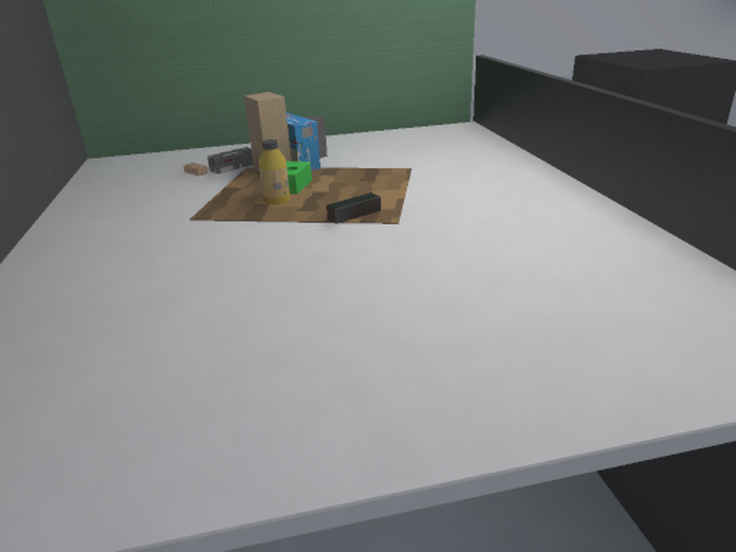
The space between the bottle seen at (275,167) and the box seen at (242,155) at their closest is 0.241m.
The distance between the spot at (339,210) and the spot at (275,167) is 0.178m.
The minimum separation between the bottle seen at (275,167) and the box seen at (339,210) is 0.135m.
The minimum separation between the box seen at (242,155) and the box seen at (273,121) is 0.055m.
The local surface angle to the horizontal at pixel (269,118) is 90°.
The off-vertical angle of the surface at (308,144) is 0°.
